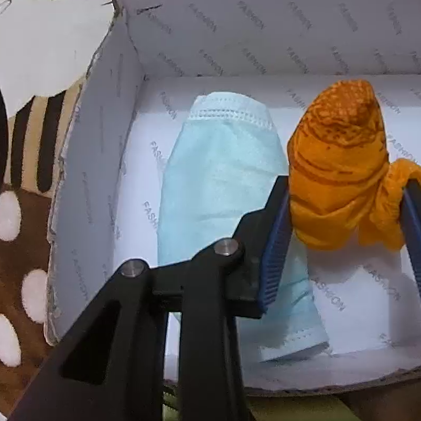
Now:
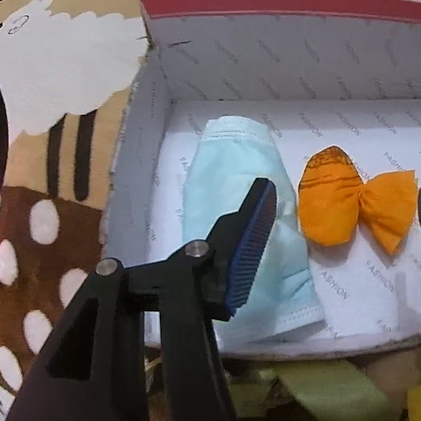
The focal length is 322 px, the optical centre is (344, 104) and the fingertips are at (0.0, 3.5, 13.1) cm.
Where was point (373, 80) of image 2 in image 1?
[373, 52]
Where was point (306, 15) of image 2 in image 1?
out of view
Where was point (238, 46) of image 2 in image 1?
[216, 11]
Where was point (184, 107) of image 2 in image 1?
[158, 84]
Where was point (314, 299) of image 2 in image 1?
[314, 315]
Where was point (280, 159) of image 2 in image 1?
[280, 144]
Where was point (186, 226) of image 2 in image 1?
[163, 221]
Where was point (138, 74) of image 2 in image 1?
[101, 44]
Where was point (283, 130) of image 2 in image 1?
[271, 109]
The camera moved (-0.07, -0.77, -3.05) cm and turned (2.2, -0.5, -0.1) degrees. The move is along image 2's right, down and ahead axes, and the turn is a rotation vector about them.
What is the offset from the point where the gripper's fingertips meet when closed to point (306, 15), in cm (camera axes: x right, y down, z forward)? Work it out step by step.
Match in image 1: out of view, so can't triangulate
Depth ≈ 17.3 cm
Right of the camera = (x − centre x) × depth ÷ focal length = (306 − 344) × 17.3 ÷ 322 = -2.0 cm
Down from the camera = (y − centre y) × depth ÷ focal length = (15 − 104) × 17.3 ÷ 322 = -4.8 cm
From the fingertips = (right, down, depth) − fingertips = (-2.0, -4.8, 17.3) − (0.0, 3.5, 13.1) = (-2.0, -8.3, 4.2) cm
Between the fingers? no
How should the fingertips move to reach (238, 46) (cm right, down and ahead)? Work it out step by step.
Match in image 1: (216, 11)
Lens distortion: too large to triangulate
Depth ≈ 18.4 cm
Right of the camera ≈ -6.4 cm
Down from the camera ≈ -3.4 cm
From the fingertips = (right, down, depth) − fingertips = (-6.4, -3.4, 18.4) − (0.0, 3.5, 13.1) = (-6.4, -6.9, 5.3) cm
Between the fingers? no
